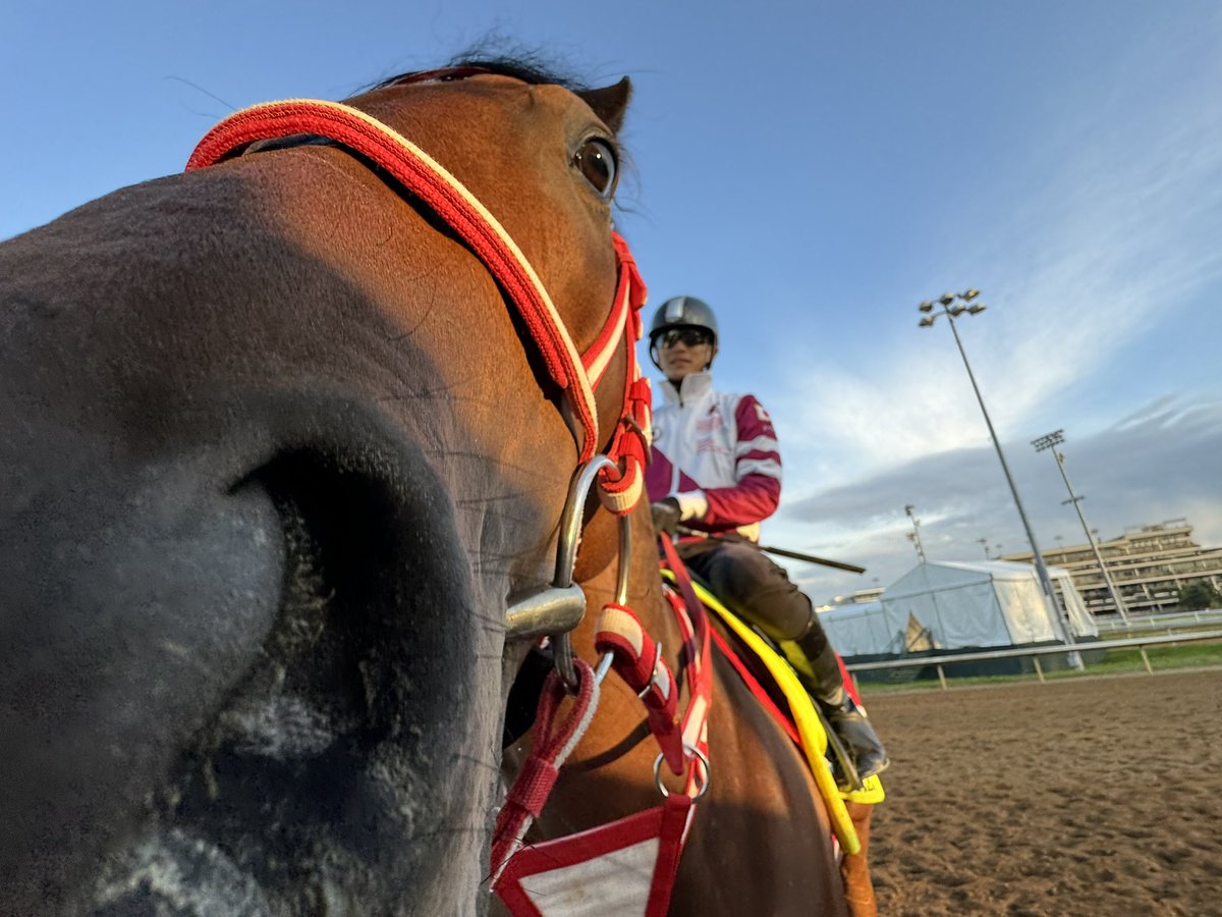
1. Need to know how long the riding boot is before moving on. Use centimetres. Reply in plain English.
At its longest, the riding boot measures roughly 37 centimeters.
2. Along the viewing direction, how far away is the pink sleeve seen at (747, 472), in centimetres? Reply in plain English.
From the viewpoint of this photo, the pink sleeve seen at (747, 472) is 206 centimeters away.
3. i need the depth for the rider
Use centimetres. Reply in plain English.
The estimated depth of the rider from the camera is 198 centimeters.
